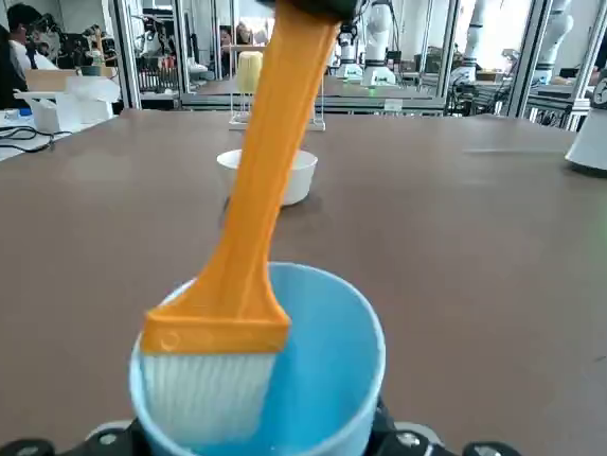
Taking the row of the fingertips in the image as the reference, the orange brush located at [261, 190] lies above it.
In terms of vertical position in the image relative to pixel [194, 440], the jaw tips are further up.
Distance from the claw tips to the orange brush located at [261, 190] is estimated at 8.7 cm.
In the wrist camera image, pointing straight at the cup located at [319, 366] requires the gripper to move up.
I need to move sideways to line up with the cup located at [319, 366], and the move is 1.7 cm right.
